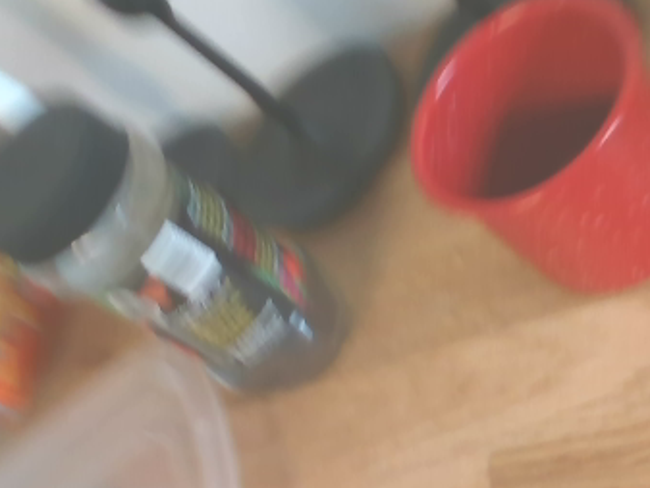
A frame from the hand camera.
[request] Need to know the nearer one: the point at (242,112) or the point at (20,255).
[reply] The point at (20,255)
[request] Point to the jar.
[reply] (162,251)
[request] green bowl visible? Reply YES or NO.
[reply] NO
